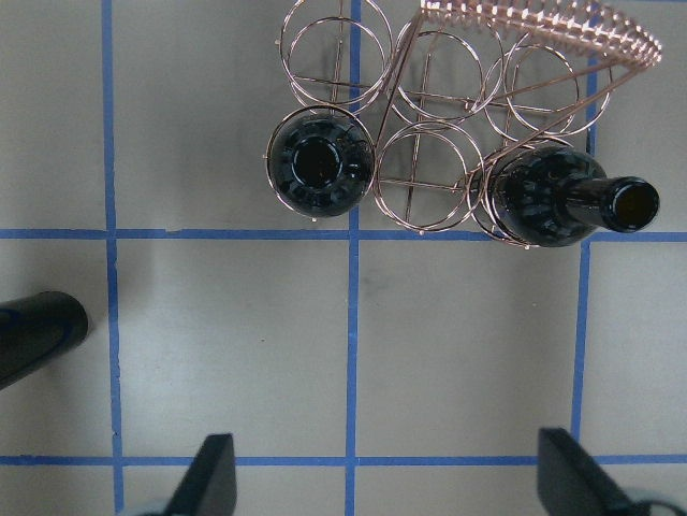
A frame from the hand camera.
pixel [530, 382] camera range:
20.5 inches
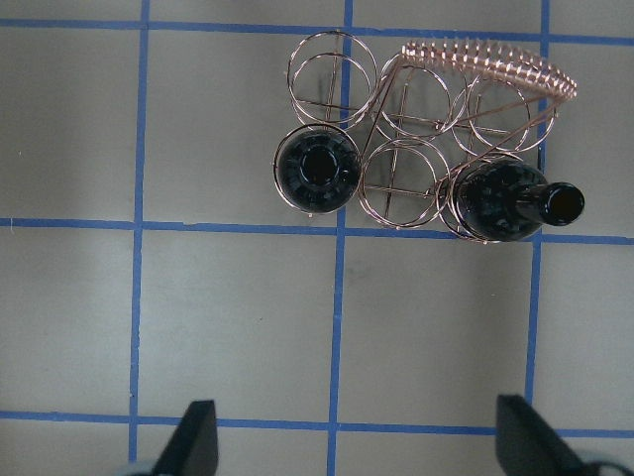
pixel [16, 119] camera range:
21.5 inches
